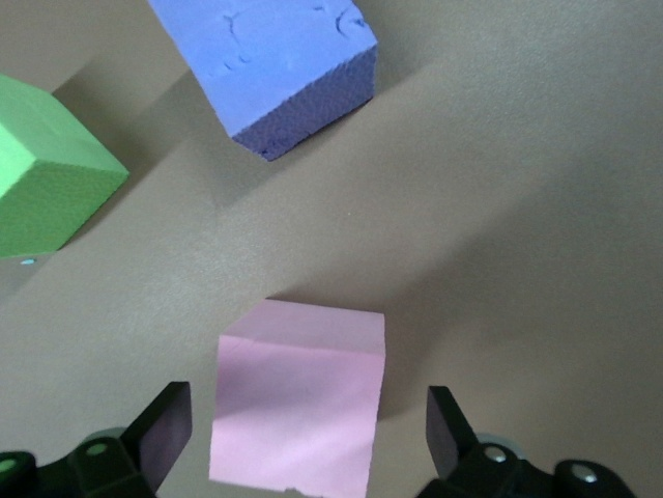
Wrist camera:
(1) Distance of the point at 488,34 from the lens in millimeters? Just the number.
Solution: 183
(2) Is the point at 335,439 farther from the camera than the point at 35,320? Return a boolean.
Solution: False
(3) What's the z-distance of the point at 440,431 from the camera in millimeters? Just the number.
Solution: 131
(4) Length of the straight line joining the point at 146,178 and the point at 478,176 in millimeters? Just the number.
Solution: 164
